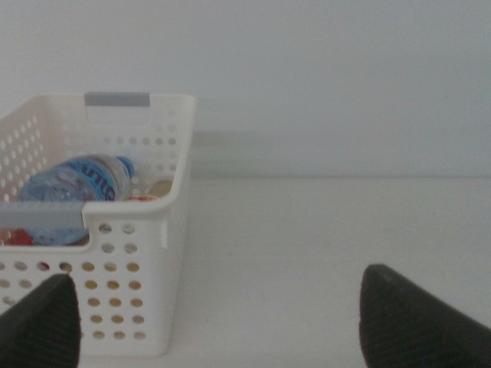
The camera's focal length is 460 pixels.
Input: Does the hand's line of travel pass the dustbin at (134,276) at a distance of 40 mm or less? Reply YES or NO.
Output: NO
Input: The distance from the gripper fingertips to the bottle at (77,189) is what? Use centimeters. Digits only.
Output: 30.1
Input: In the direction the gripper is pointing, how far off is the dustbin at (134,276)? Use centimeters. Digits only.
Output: 16.3
